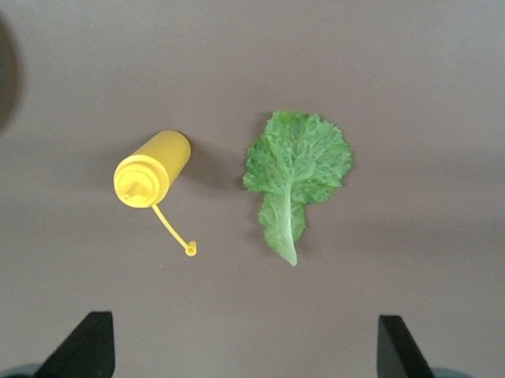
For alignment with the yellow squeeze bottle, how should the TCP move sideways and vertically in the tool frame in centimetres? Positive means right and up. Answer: (-9.9, 2.2)
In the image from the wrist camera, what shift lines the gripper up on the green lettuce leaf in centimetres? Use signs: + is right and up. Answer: (3.5, 1.8)
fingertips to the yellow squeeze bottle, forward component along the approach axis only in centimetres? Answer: 21.8
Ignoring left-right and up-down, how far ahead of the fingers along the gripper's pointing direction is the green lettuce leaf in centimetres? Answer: 34.9
